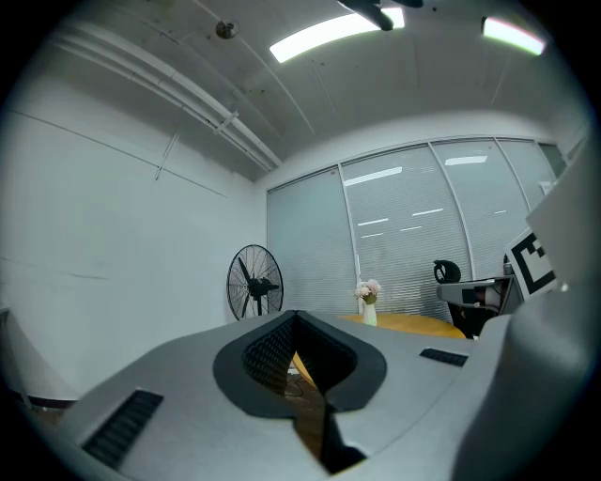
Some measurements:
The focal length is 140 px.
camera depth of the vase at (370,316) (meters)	0.69
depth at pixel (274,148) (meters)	2.26
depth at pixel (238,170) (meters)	2.04
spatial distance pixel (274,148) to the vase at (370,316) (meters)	2.72
